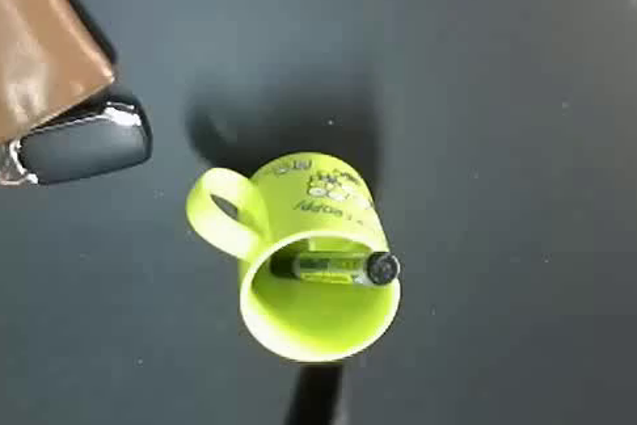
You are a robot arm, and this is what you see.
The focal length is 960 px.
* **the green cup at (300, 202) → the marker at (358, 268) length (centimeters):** 4.9
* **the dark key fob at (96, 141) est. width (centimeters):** 3.7
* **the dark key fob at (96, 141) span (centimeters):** 7.5
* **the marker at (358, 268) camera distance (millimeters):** 523
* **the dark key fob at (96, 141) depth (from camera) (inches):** 21.1
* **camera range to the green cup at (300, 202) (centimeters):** 53.2
